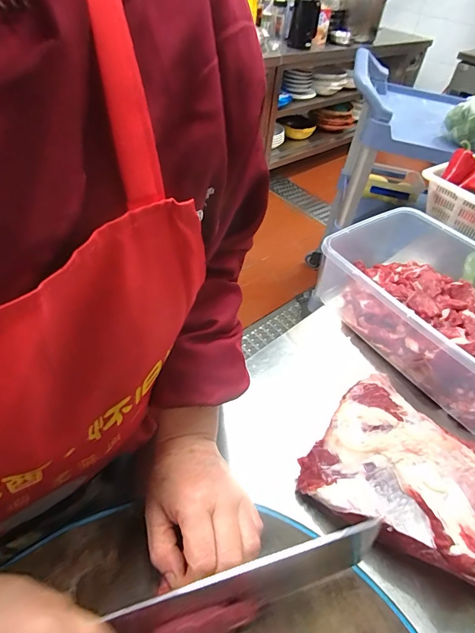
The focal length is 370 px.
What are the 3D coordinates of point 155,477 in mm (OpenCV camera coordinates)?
(-65, 126, 306)

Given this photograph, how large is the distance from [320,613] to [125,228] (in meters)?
0.30

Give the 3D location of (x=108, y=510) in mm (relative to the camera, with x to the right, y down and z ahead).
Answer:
(-108, 161, 324)

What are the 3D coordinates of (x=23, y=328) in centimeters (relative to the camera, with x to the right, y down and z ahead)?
(-7.8, 0.4, 13.7)

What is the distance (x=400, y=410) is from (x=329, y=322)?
21.8 cm

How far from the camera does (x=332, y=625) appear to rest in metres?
0.28

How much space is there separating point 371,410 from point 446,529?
0.12 m

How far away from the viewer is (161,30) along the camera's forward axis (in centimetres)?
16.1

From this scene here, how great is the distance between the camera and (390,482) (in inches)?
14.30

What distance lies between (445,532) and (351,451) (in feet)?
0.32

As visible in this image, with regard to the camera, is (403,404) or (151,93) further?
(403,404)

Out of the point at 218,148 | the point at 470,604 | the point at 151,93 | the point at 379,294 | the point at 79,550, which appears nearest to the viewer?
the point at 151,93

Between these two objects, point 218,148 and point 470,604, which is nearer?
point 218,148

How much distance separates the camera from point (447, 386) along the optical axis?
479 millimetres

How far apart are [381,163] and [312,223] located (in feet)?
2.51

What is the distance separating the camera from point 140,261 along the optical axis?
7.31 inches

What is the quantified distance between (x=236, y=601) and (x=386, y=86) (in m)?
1.44

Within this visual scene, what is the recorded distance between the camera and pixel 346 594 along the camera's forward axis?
293 mm

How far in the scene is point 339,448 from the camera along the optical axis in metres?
0.39

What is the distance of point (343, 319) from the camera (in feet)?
1.86

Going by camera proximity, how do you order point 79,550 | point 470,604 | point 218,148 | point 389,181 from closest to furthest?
point 218,148 < point 79,550 < point 470,604 < point 389,181

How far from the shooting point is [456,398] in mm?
470

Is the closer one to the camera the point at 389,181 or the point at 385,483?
the point at 385,483
